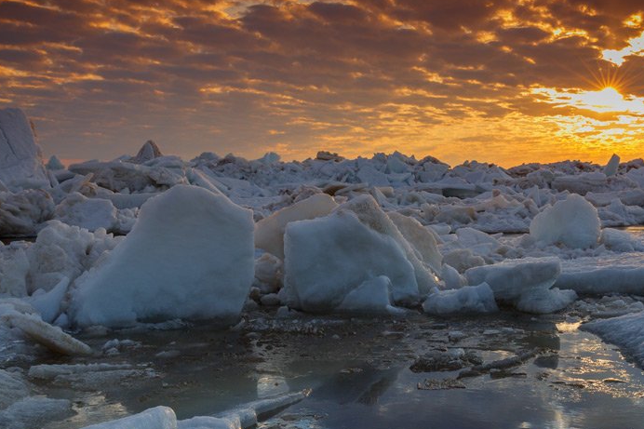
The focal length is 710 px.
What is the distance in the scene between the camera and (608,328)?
525cm

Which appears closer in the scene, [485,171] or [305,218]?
[305,218]

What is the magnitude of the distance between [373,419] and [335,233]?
308 cm

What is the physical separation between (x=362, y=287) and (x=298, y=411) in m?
2.89

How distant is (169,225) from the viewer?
5.94 metres

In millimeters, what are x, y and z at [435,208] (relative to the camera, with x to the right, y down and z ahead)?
(2403, -101, 14882)

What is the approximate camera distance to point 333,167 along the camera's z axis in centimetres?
2879

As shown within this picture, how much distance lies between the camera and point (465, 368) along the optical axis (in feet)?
14.1

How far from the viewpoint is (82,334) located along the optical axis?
5796mm

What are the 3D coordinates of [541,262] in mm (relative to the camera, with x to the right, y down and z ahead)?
(1944, 423, 6096)

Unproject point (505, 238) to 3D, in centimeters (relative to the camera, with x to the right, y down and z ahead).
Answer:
(311, 41, 1174)

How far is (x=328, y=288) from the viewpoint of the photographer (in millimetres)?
6476

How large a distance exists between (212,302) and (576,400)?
132 inches

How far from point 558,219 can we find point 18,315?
740 centimetres

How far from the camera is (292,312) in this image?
6534 mm

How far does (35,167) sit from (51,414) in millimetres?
16152

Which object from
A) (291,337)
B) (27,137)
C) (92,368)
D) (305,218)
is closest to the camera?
(92,368)

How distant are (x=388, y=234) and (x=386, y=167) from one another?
21.7 meters

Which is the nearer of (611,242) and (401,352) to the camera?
(401,352)

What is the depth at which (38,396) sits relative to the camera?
3.94m

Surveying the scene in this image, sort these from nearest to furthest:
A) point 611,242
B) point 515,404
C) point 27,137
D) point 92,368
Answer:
point 515,404 < point 92,368 < point 611,242 < point 27,137

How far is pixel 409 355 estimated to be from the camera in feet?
15.6

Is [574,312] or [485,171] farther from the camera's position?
[485,171]
